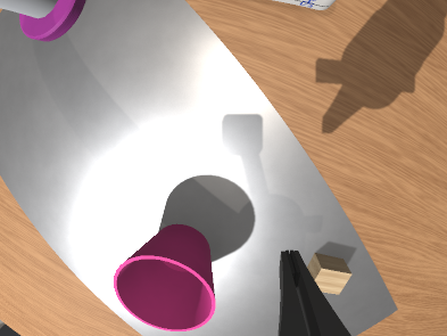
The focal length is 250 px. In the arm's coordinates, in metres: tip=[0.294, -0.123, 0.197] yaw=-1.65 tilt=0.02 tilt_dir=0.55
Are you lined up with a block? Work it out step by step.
Block: pixel (329, 272)
Going straight down, the gripper lands at: (268, 190)
Error right in the image ≈ 0.062 m
Error up in the image ≈ -0.078 m
Image right, in the arm's axes = (cos(yaw), sin(yaw)) = (cos(-1.65), sin(-1.65)) = (-0.079, -0.997)
Image up, in the arm's axes = (-sin(yaw), cos(yaw)) = (0.997, -0.079)
Move = error right × image right + error up × image up = 0.062 × (-0.079, -0.997) + (-0.078) × (0.997, -0.079) = (-0.083, -0.056) m
Target = tip + move = (0.294, -0.123) + (-0.083, -0.056) = (0.211, -0.179) m
Length of the move = √((-0.083)² + (-0.056)²) = 0.100 m
Lined up (within 0.02 m)? 0.100 ≥ 0.02, so no
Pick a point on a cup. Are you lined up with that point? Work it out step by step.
Cup: pixel (167, 283)
Going straight down, the gripper lands at: (268, 190)
Error right in the image ≈ -0.102 m
Error up in the image ≈ -0.095 m
Image right, in the arm's axes = (cos(yaw), sin(yaw)) = (cos(-1.65), sin(-1.65)) = (-0.079, -0.997)
Image up, in the arm's axes = (-sin(yaw), cos(yaw)) = (0.997, -0.079)
Move = error right × image right + error up × image up = -0.102 × (-0.079, -0.997) + (-0.095) × (0.997, -0.079) = (-0.087, 0.109) m
Target = tip + move = (0.294, -0.123) + (-0.087, 0.109) = (0.207, -0.014) m
Length of the move = √((-0.087)² + 0.109²) = 0.139 m
Lined up (within 0.02 m)? 0.139 ≥ 0.02, so no
